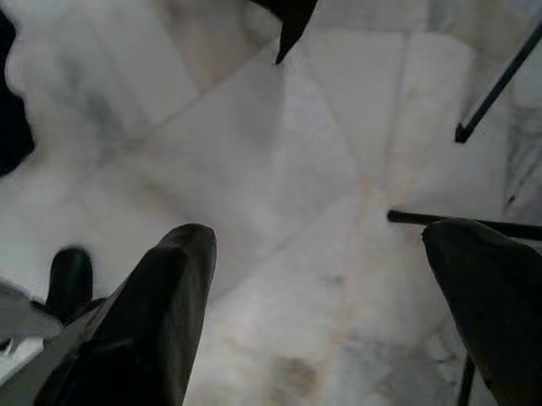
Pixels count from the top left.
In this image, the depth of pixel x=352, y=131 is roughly 64.0 centimetres.
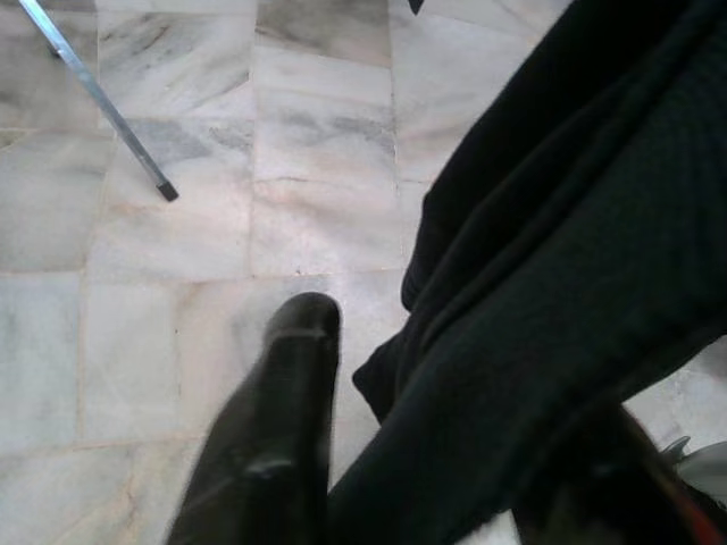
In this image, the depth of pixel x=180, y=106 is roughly 93.1 centimetres.
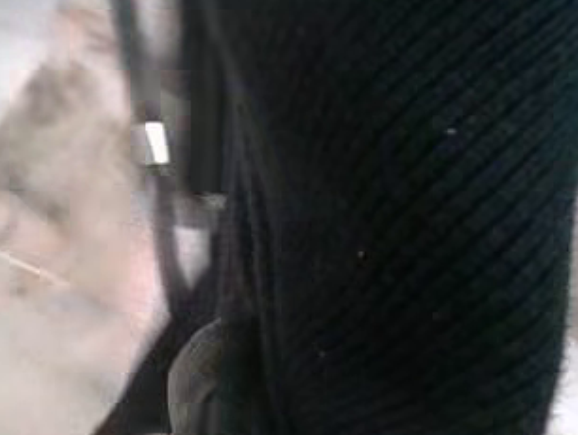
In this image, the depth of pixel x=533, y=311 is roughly 5.6 centimetres.
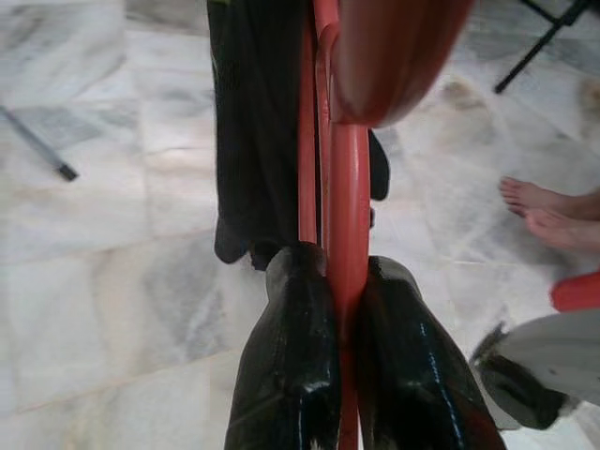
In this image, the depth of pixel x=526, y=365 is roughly 36.1 centimetres.
